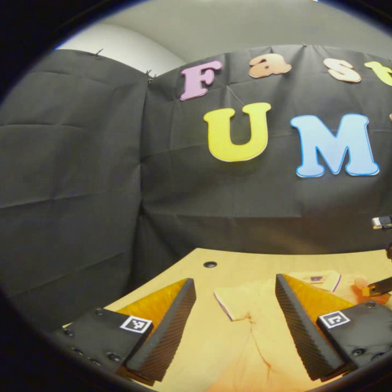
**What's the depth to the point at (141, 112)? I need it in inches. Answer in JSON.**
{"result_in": 56.8}

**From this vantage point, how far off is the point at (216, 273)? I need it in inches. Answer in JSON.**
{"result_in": 26.1}

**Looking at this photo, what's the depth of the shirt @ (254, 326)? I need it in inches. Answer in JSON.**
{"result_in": 12.4}

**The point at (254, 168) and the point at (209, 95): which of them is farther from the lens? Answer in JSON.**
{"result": "point at (209, 95)"}

